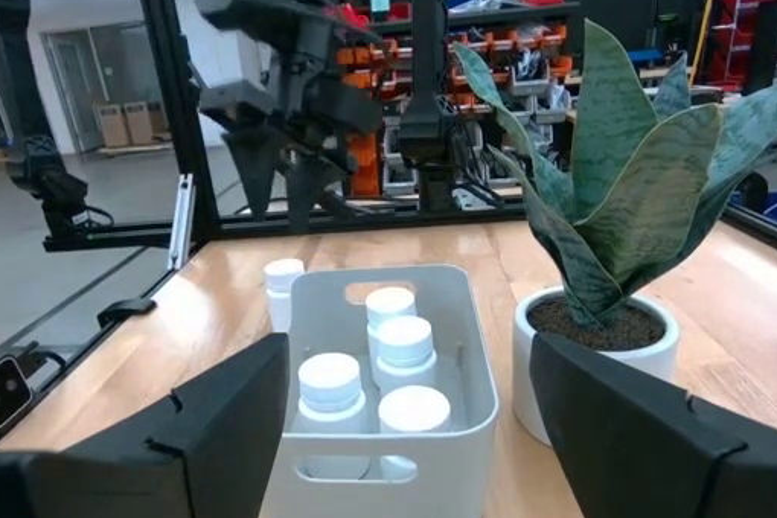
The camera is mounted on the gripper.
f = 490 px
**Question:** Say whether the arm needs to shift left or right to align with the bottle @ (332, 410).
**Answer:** For the bottle @ (332, 410), it's left.

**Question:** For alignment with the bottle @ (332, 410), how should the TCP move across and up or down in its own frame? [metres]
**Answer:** Go 0.026 m to the left and 0.115 m down.

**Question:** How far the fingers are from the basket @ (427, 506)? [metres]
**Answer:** Approximately 0.162 m.

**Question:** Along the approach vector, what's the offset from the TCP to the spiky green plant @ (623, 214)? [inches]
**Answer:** 5.1 in or so.

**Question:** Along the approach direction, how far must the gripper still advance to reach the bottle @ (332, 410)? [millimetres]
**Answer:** 132 mm more.

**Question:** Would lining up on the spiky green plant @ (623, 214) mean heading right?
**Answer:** yes

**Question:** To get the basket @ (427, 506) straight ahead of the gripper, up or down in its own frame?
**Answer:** For pointing at the basket @ (427, 506), the required vertical shift in the gripper's own frame is down.

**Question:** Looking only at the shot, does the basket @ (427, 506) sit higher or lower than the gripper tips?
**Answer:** The basket @ (427, 506) is lower in the shot.

